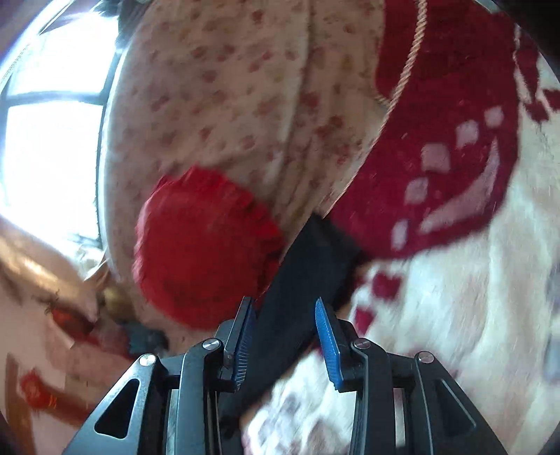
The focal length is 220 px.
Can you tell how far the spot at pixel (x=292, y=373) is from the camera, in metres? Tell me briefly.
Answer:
Roughly 0.181 meters from the viewpoint.
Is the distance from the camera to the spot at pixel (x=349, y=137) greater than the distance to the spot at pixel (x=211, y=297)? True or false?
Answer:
false
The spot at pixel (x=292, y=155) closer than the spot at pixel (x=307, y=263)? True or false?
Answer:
false
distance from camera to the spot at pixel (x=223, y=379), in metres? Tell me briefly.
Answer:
0.066 meters from the camera.
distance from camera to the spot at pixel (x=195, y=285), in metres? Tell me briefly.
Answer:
Its depth is about 0.371 meters.
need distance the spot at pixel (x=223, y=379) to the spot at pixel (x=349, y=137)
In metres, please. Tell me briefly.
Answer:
Around 0.314 meters, point to point.
